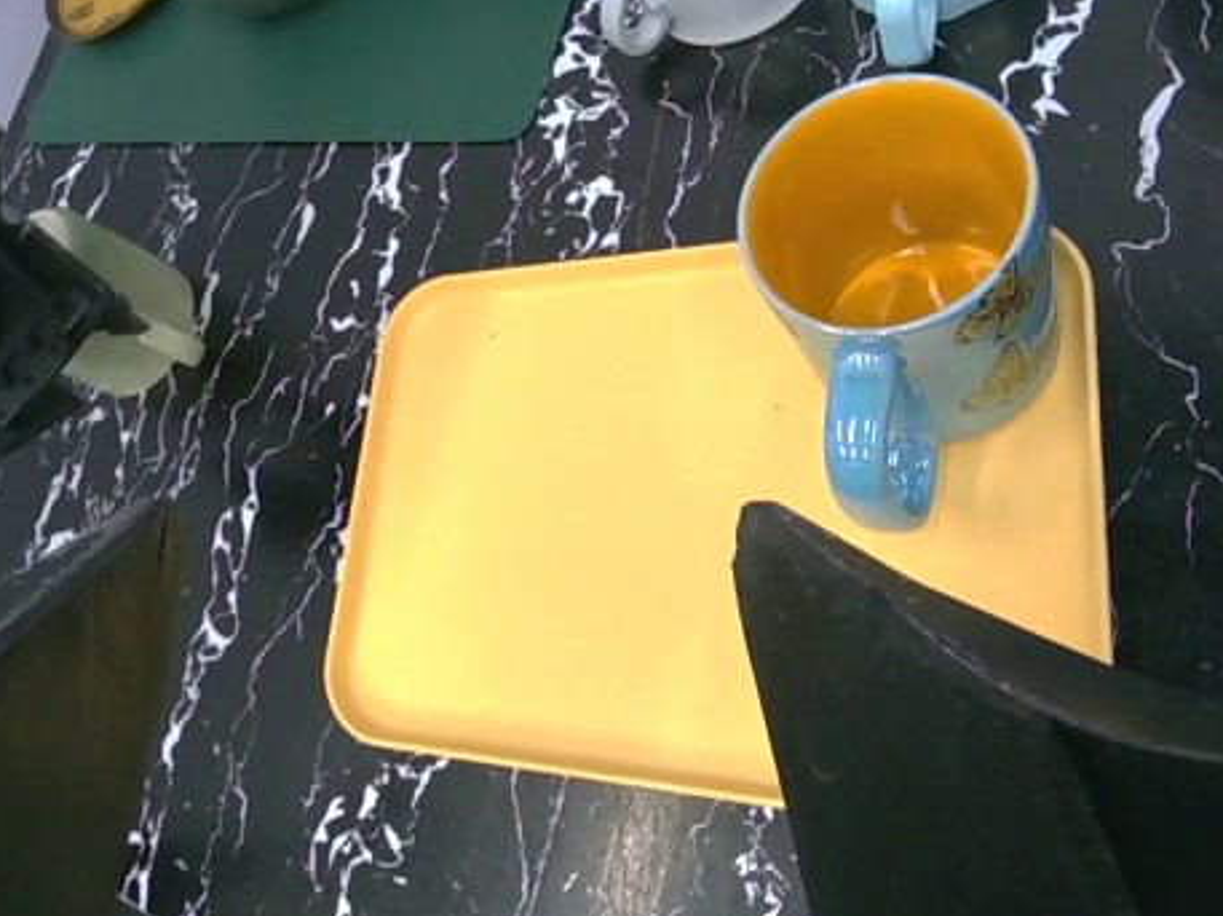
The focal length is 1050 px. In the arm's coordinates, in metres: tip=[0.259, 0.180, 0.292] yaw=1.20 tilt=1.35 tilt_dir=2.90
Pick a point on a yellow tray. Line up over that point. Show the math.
Yellow tray: pixel (579, 419)
Where the gripper would land: (873, 735)
Offset right in the picture ≈ -0.101 m
Offset up in the picture ≈ 0.140 m
Picture right, in the arm's axes = (cos(yaw), sin(yaw)) = (cos(1.20), sin(1.20)) = (0.362, 0.932)
Picture up, in the arm's axes = (-sin(yaw), cos(yaw)) = (-0.932, 0.362)
Move = offset right × picture right + offset up × picture up = -0.101 × (0.362, 0.932) + 0.140 × (-0.932, 0.362) = (-0.167, -0.043) m
Goal = tip + move = (0.259, 0.180) + (-0.167, -0.043) = (0.092, 0.137) m
Distance to move = √((-0.167)² + (-0.043)²) = 0.172 m
Lined up already (within 0.02 m)? 0.172 ≥ 0.02, so no
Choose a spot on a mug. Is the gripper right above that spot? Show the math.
Mug: pixel (895, 237)
Where the gripper would land: (873, 735)
Offset right in the picture ≈ 0.044 m
Offset up in the picture ≈ 0.172 m
Picture right, in the arm's axes = (cos(yaw), sin(yaw)) = (cos(1.20), sin(1.20)) = (0.362, 0.932)
Picture up, in the arm's axes = (-sin(yaw), cos(yaw)) = (-0.932, 0.362)
Move = offset right × picture right + offset up × picture up = 0.044 × (0.362, 0.932) + 0.172 × (-0.932, 0.362) = (-0.144, 0.103) m
Goal = tip + move = (0.259, 0.180) + (-0.144, 0.103) = (0.115, 0.283) m
Distance to move = √((-0.144)² + 0.103²) = 0.177 m
Lined up (within 0.02 m)? 0.177 ≥ 0.02, so no
